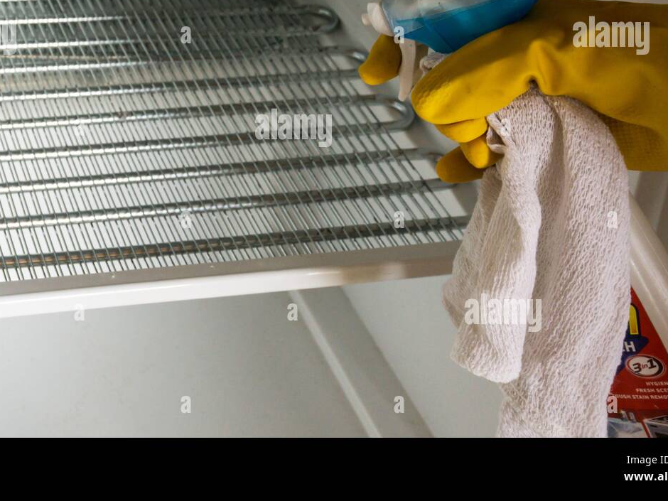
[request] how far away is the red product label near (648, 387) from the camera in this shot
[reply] 95.3 cm
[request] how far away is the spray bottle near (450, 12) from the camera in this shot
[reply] 89.9 cm
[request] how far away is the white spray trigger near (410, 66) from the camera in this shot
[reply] 94.9 cm
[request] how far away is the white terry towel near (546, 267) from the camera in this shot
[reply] 92.6 cm
